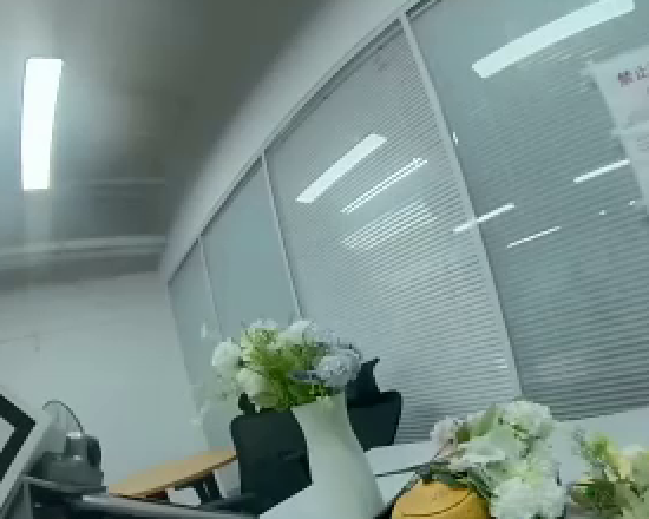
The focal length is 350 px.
Query: What is the true 3D distance from pixel column 220, row 414 to pixel column 506, row 456? In meters, please. Tell me briefly.
Result: roughly 3.27 meters
Query: What is the depth value of pixel column 220, row 414? In meters, please. Tell me briefly.
Result: Estimated at 3.09 meters.
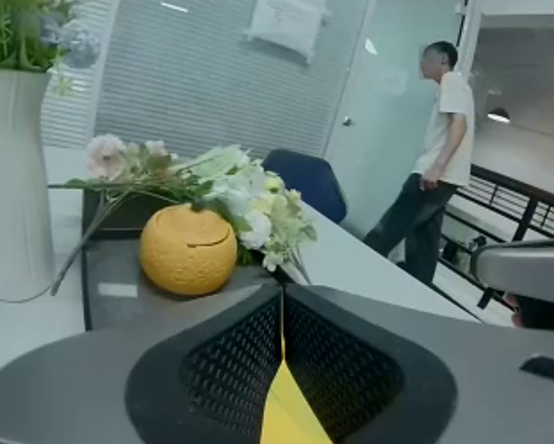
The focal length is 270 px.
Query: What is the true 3D distance from pixel column 476, row 261 to pixel column 467, row 13? In meters, please. Tell me briefly.
Result: roughly 2.27 meters
Query: What is the depth value of pixel column 414, row 97? In meters, please. Tell me briefly.
Result: Estimated at 1.70 meters.
